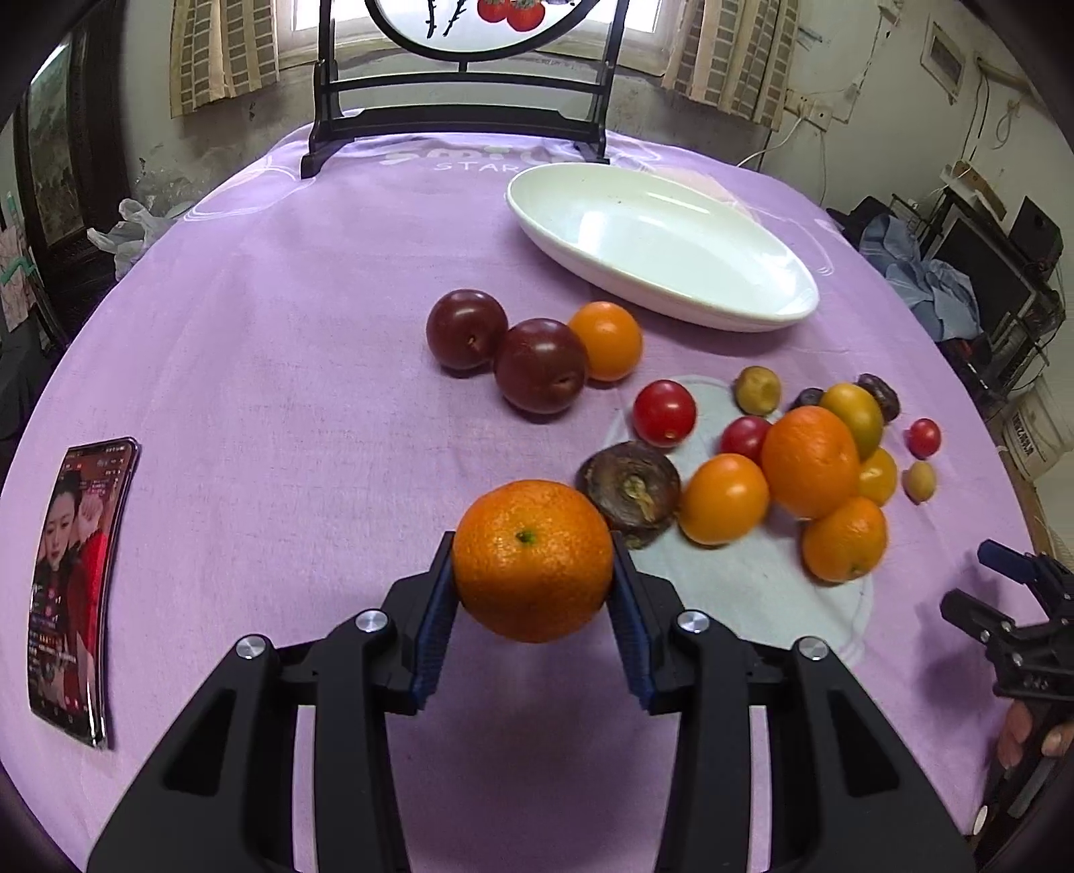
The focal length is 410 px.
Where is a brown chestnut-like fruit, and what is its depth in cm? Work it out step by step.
Position in the image: (538, 364)
Edge pixels: (540, 318), (540, 414)
Span in the image = 414 - 318 = 96 px
Physical span ≈ 4.0 cm
Depth = focal length × physical span / span in the image = 410 × 4.0 / 96 = 17.1 cm
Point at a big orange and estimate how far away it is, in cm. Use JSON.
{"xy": [531, 550], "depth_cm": 9.4}
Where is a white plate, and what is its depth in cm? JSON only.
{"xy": [650, 240], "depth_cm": 30.1}
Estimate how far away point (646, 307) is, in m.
0.222
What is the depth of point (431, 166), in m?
0.344
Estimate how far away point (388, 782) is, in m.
0.044
